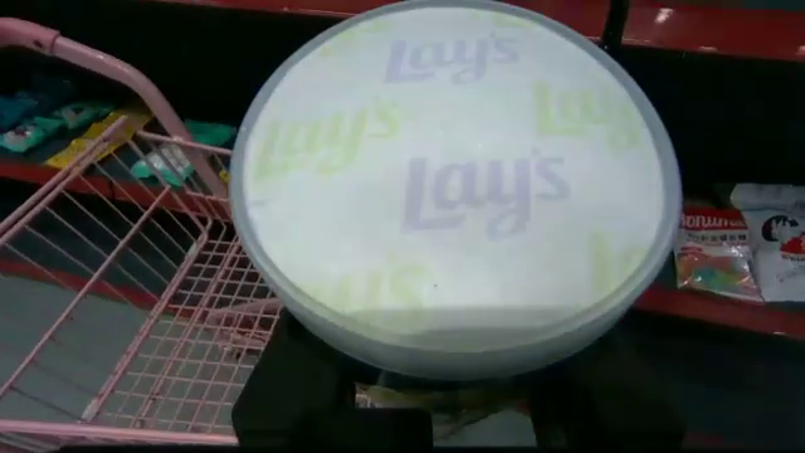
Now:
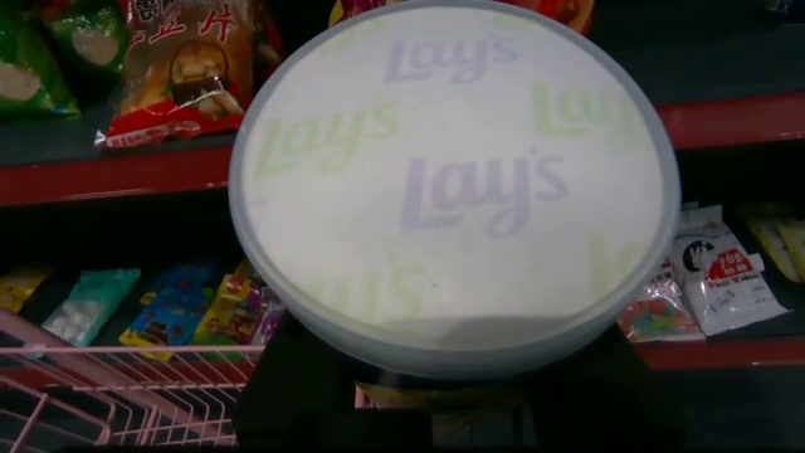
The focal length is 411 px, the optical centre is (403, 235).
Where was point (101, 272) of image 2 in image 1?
[197, 123]
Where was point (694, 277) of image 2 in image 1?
[770, 246]
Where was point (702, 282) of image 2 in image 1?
[777, 252]
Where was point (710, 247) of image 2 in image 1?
[793, 223]
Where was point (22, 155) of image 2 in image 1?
out of view
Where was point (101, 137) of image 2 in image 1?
out of view
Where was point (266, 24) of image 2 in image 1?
out of view
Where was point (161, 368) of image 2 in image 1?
hidden
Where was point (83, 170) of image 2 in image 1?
out of view
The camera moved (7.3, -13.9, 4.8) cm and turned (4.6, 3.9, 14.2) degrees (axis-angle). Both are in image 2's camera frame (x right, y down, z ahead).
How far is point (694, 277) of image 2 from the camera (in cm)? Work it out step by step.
In image 1: (770, 246)
Lens distortion: small
With the camera's turn undone = (770, 246) rotated by (-4.6, -3.9, -14.2) degrees = (718, 195)
Shift in y = 195 - 277 = -82 px
Pixels from centre = 195 - 235 = -40 px
Depth = (focal length * move down - pixels from centre * move ahead) / shift = (411 * (-13.9) - (-40) * 4.8) / (-82) = (-5712.9 - (-192)) / (-82) = -5520.9 / (-82) = 67.3 cm
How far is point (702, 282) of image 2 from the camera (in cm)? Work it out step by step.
In image 1: (777, 252)
Lens distortion: small
With the camera's turn undone = (777, 252) rotated by (-4.6, -3.9, -14.2) degrees = (725, 199)
Shift in y = 199 - 282 = -83 px
Pixels from centre = 199 - 235 = -36 px
Depth = (focal length * move down - pixels from centre * move ahead) / shift = (411 * (-13.9) - (-36) * 4.8) / (-83) = (-5712.9 - (-172.8)) / (-83) = -5540.1 / (-83) = 66.7 cm
